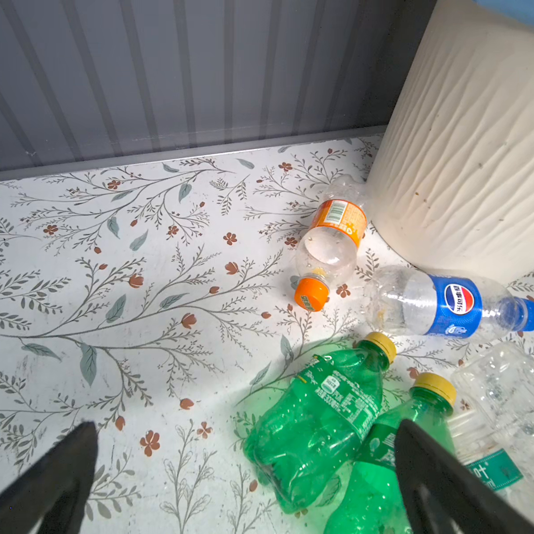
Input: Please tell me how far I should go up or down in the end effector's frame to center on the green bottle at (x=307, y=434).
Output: 11.6 centimeters down.
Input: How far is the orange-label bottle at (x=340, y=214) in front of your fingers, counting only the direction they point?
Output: ~23.9 centimeters.
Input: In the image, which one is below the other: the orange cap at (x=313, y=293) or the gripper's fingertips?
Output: The gripper's fingertips.
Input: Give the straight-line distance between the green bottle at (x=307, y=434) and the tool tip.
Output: ~15.1 centimeters.
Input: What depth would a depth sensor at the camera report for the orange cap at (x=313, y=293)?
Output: ~28.2 centimeters.
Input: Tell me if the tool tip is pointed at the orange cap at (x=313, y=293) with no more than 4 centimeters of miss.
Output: No.
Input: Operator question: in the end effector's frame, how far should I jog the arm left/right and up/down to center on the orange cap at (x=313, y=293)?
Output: 6.8 centimeters right; 5.9 centimeters down.
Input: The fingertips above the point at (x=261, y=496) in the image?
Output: Yes.
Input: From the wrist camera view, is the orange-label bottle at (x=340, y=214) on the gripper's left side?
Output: No.
